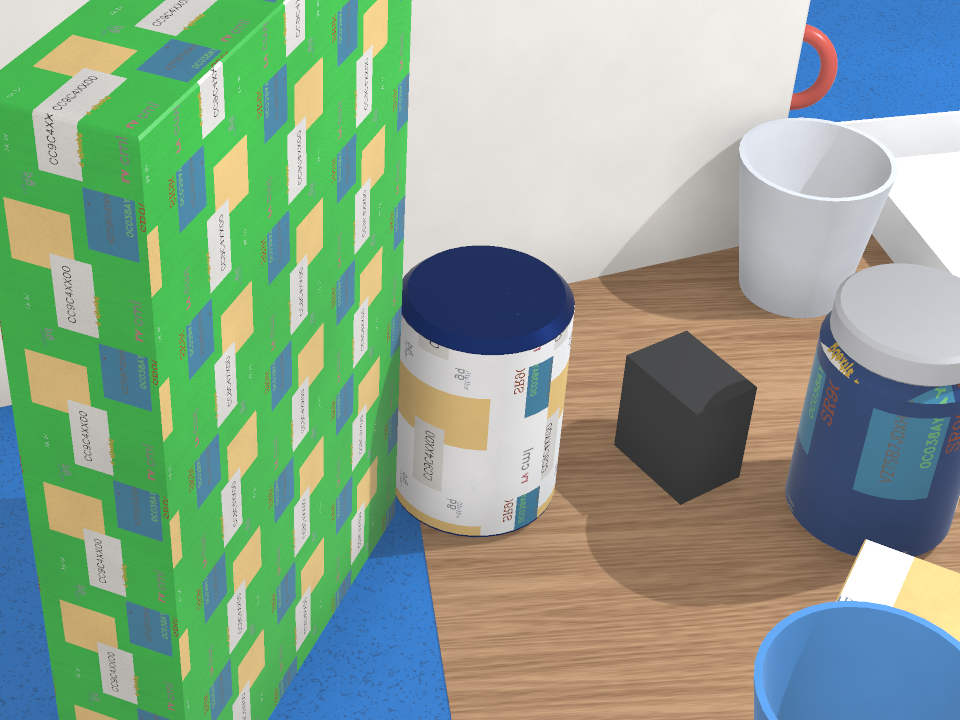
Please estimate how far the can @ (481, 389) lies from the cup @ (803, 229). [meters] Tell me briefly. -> Looks like 0.235 meters.
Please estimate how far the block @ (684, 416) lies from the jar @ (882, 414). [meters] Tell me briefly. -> Looks like 0.090 meters.
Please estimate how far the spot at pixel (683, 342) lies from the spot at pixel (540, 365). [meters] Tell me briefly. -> Looks like 0.110 meters.
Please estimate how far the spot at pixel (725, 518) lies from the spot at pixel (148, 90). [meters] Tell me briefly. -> Looks like 0.396 meters.
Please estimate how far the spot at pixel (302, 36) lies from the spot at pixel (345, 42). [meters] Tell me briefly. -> Looks like 0.036 meters.
